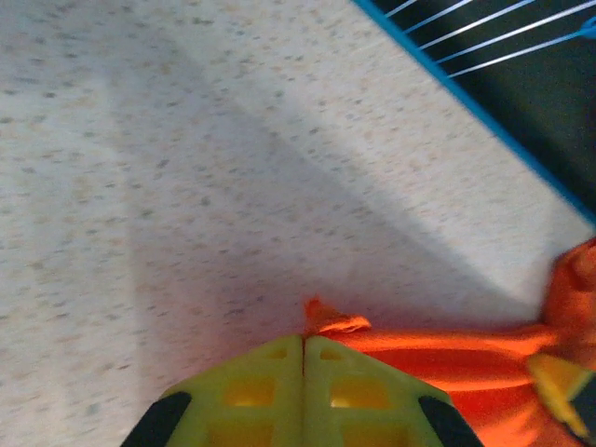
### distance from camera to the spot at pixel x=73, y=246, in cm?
15.0 cm.

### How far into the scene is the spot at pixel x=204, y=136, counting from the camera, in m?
0.174 m.

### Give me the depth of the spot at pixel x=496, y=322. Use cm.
32.7 cm.

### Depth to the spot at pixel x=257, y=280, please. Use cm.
19.6 cm.

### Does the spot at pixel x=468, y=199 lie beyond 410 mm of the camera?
No.

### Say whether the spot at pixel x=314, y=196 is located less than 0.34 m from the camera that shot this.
Yes.

